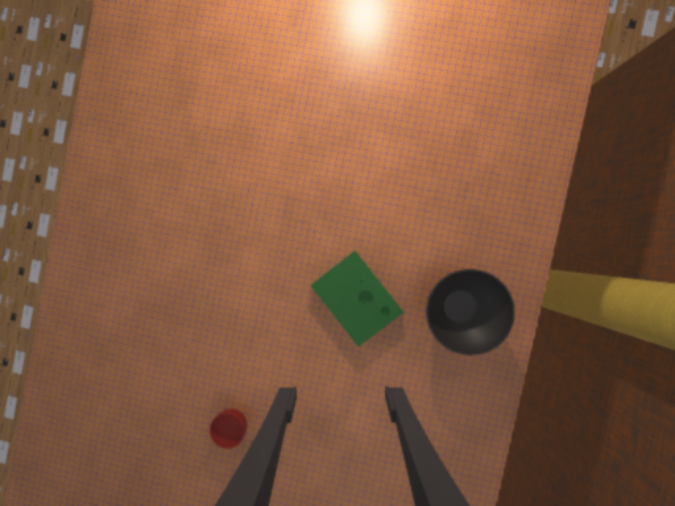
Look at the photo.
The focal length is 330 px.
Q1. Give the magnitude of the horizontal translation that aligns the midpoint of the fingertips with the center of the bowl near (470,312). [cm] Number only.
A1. 14

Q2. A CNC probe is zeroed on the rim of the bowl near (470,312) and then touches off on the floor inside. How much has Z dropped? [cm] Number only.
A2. 4

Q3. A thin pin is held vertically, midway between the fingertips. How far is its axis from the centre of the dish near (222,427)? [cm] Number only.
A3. 25

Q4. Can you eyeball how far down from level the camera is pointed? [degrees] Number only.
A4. 86

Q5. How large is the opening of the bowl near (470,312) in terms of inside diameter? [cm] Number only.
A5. 10

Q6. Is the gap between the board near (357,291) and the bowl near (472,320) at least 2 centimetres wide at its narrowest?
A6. yes

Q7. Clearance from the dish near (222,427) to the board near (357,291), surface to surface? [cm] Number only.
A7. 19

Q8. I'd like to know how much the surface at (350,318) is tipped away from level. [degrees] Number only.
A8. 0

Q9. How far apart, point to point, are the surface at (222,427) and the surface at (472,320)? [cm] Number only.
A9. 38

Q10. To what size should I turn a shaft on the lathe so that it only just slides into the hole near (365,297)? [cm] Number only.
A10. 2

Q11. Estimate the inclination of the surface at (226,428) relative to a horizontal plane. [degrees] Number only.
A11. 1

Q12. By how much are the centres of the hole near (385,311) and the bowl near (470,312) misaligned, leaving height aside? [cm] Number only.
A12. 10

